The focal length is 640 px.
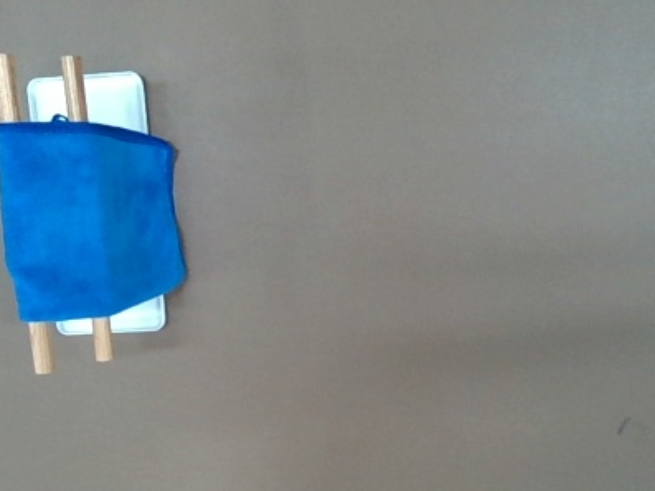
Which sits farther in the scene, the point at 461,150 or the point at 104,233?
the point at 461,150

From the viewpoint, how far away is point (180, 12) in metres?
0.583

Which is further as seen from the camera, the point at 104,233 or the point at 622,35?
the point at 622,35

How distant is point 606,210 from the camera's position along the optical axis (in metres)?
0.617

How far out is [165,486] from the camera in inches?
24.53

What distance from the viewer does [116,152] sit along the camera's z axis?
510 millimetres

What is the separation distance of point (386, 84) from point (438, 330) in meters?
0.234

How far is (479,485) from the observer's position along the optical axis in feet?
2.089

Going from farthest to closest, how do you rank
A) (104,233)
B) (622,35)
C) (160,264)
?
(622,35) → (160,264) → (104,233)

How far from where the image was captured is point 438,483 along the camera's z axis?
635mm

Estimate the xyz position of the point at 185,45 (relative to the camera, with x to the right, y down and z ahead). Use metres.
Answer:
(-0.129, -0.180, 0.586)

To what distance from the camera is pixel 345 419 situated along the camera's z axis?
2.049 ft

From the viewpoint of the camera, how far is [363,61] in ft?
1.949

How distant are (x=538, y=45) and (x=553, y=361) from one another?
0.969 feet

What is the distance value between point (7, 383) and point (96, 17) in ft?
1.180

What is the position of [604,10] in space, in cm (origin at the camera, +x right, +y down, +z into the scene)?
(24.5, -20.7, 60.0)

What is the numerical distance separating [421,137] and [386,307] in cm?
16.1

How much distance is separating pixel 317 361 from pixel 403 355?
8.4cm

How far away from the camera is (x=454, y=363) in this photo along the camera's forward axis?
0.624m

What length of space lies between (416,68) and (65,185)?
1.060ft

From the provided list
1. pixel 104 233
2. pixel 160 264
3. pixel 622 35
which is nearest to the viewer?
pixel 104 233

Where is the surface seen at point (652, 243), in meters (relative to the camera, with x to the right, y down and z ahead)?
(0.306, -0.001, 0.621)

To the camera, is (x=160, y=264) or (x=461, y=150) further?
(x=461, y=150)
